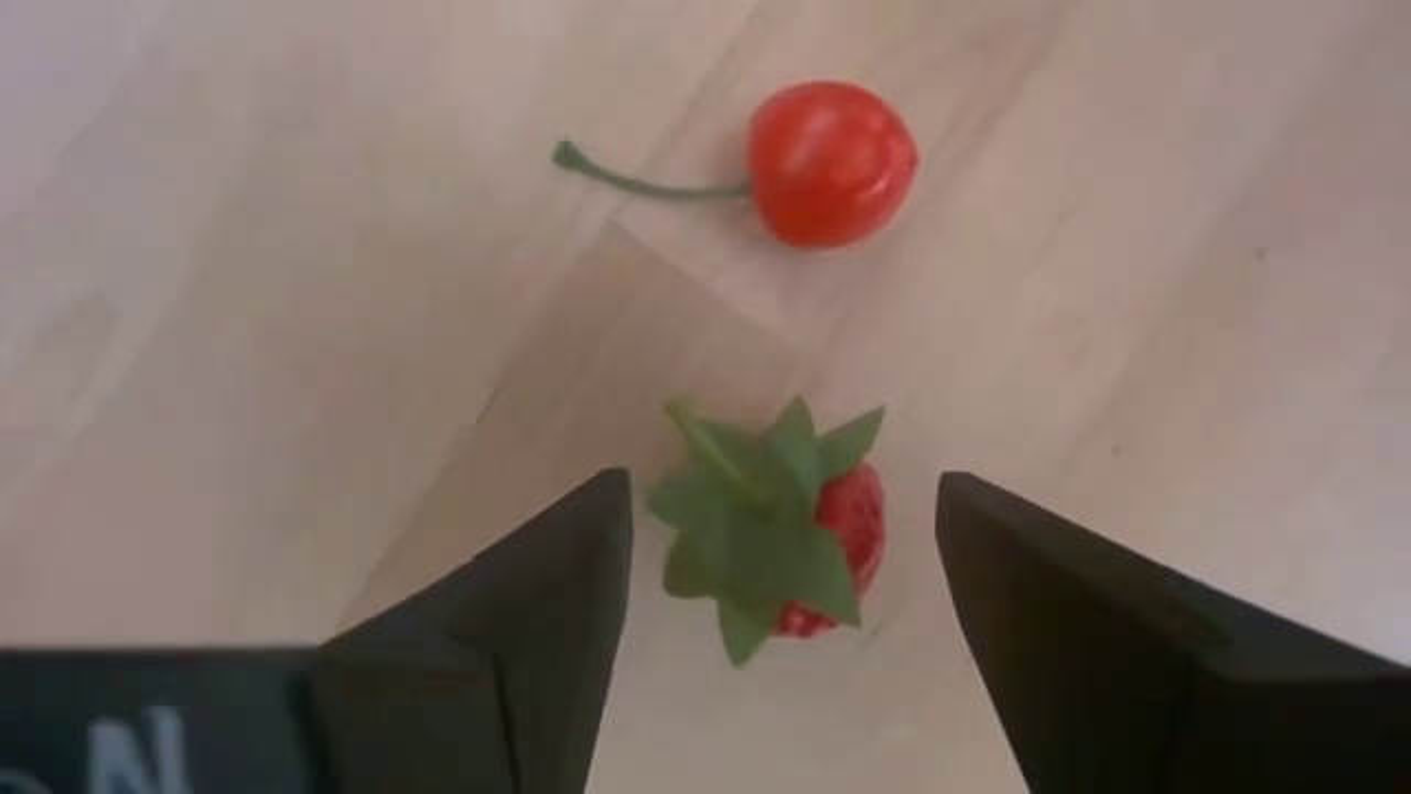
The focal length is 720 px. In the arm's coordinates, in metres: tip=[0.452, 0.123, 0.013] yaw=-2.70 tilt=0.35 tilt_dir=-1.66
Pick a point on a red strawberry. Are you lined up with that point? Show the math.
Red strawberry: at (849, 499)
Where the gripper would land: (773, 516)
Error right in the image ≈ 0.012 m
Error up in the image ≈ 0.003 m
Image right, in the arm's axes = (cos(yaw), sin(yaw)) = (cos(-2.70), sin(-2.70)) = (-0.904, -0.427)
Image up, in the arm's axes = (-sin(yaw), cos(yaw)) = (0.427, -0.904)
Move = error right × image right + error up × image up = 0.012 × (-0.904, -0.427) + 0.003 × (0.427, -0.904) = (-0.010, -0.008) m
Target = tip + move = (0.452, 0.123) + (-0.010, -0.008) = (0.442, 0.115) m
Length of the move = √((-0.010)² + (-0.008)²) = 0.013 m
Lined up (within 0.02 m)? 0.013 < 0.02, so yes
